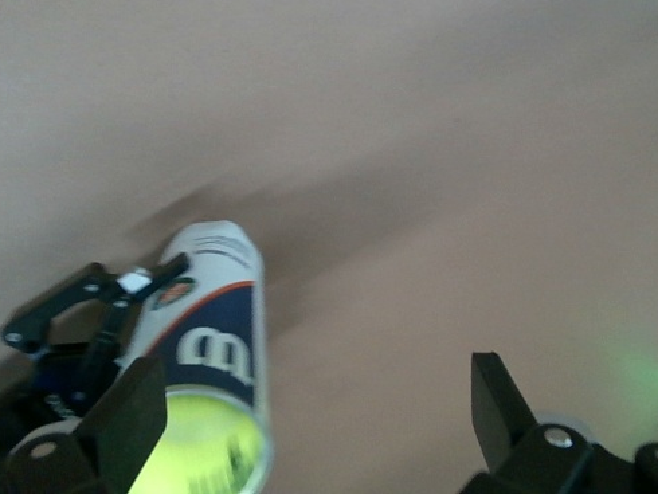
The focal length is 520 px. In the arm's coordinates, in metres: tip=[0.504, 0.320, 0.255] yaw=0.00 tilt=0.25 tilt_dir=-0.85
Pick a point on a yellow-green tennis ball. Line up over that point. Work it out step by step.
Yellow-green tennis ball: at (208, 450)
Going straight down, the gripper lands at: (282, 154)
Error right in the image ≈ -0.045 m
Error up in the image ≈ -0.072 m
Image right, in the arm's axes = (cos(yaw), sin(yaw)) = (cos(0.00), sin(0.00)) = (1.000, 0.000)
Image up, in the arm's axes = (-sin(yaw), cos(yaw)) = (0.000, 1.000)
Move = error right * image right + error up * image up = -0.045 * (1.000, 0.000) + (-0.072) * (0.000, 1.000) = (-0.045, -0.072) m
Goal = tip + move = (0.504, 0.320) + (-0.045, -0.072) = (0.459, 0.248) m
Length of the move = sqrt((-0.045)^2 + (-0.072)^2) = 0.085 m
Lined up before moving (within 0.02 m)? 0.085 >= 0.02, so no
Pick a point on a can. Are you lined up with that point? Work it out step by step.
Can: at (199, 325)
Going straight down, the gripper lands at: (282, 154)
Error right in the image ≈ -0.053 m
Error up in the image ≈ -0.049 m
Image right, in the arm's axes = (cos(yaw), sin(yaw)) = (cos(0.00), sin(0.00)) = (1.000, 0.000)
Image up, in the arm's axes = (-sin(yaw), cos(yaw)) = (0.000, 1.000)
Move = error right * image right + error up * image up = -0.053 * (1.000, 0.000) + (-0.049) * (0.000, 1.000) = (-0.053, -0.049) m
Goal = tip + move = (0.504, 0.320) + (-0.053, -0.049) = (0.451, 0.271) m
Length of the move = sqrt((-0.053)^2 + (-0.049)^2) = 0.072 m
Lined up (within 0.02 m)? 0.072 >= 0.02, so no
